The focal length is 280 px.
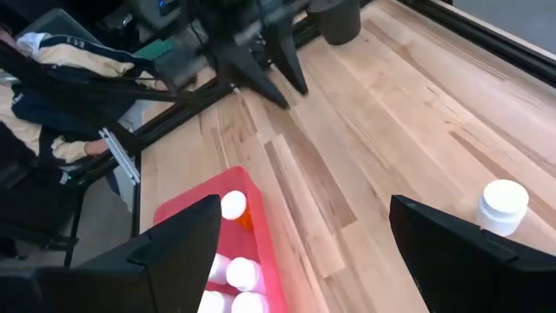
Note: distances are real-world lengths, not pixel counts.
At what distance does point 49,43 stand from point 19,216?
61.20 inches

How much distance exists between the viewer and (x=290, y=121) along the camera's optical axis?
56.8 cm

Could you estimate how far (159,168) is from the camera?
0.679m

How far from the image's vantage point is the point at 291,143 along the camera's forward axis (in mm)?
535

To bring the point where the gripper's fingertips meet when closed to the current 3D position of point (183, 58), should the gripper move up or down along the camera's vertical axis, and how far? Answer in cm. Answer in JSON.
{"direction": "up", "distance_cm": 10.2}

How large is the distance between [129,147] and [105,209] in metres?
1.849

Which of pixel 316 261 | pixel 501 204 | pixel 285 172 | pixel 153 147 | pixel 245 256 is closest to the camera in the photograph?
pixel 501 204

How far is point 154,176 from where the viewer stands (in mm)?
670

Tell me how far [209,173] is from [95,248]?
1.964m

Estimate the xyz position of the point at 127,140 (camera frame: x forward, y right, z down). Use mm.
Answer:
(724, -401, -42)

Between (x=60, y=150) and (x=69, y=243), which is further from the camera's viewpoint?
(x=69, y=243)

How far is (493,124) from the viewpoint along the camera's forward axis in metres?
0.388

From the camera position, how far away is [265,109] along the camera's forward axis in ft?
2.042

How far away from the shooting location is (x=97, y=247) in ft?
6.590

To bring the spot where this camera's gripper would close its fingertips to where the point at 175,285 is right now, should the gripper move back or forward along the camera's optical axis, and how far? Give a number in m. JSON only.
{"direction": "back", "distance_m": 0.040}

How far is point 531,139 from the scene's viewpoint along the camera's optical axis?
1.171ft

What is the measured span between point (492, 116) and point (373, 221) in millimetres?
224

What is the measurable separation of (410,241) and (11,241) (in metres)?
3.362

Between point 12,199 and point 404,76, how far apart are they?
268.2 centimetres

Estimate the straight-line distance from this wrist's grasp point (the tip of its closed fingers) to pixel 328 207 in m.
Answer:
0.333

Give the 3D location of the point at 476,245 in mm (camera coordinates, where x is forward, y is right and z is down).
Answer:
(67, 46, 21)

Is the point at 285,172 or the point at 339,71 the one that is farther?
the point at 339,71

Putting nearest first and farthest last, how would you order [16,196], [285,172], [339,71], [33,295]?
[33,295], [285,172], [339,71], [16,196]

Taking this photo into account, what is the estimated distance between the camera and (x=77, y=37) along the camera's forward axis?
4.653ft

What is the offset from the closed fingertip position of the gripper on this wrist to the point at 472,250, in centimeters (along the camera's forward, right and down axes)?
(-4.2, 3.5, 0.4)

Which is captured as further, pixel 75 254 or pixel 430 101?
pixel 75 254

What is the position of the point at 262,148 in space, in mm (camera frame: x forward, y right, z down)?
(560, -39, -17)
